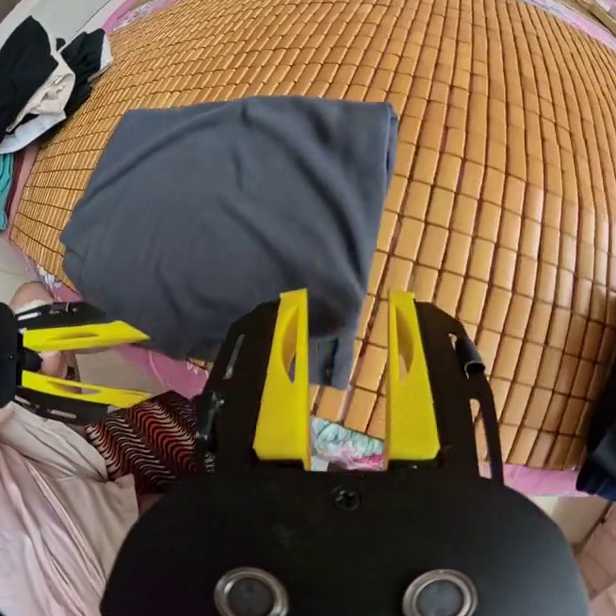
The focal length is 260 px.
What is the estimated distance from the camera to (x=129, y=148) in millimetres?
306

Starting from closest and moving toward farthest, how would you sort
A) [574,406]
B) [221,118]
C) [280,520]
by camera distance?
[280,520]
[574,406]
[221,118]

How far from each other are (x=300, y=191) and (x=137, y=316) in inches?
8.96

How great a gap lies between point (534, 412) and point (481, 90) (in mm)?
358

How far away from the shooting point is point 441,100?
0.688 feet

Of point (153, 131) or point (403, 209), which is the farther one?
point (153, 131)

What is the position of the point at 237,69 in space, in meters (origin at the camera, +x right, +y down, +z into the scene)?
(-0.119, -0.343, 0.285)

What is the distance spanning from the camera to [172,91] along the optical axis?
1.040 feet

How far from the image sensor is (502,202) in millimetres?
190

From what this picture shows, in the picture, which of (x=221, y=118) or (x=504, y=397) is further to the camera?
(x=221, y=118)

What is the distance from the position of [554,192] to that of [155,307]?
440 mm

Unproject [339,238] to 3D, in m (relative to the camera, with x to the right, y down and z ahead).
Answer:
(0.026, -0.059, 0.217)

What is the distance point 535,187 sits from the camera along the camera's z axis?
0.586ft

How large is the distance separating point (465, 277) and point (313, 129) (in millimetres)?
204

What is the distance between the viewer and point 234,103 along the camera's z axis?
26.2 centimetres

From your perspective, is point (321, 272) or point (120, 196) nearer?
point (321, 272)

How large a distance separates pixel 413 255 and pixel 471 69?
0.277 metres

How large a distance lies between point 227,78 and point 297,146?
8.47 inches

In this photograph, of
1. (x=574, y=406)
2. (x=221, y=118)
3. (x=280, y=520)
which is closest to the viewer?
(x=280, y=520)

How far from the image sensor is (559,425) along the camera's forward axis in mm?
162

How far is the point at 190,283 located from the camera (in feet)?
0.838

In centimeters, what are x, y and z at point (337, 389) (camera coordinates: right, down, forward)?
(2.4, 7.0, 22.1)

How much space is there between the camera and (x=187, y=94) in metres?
0.307
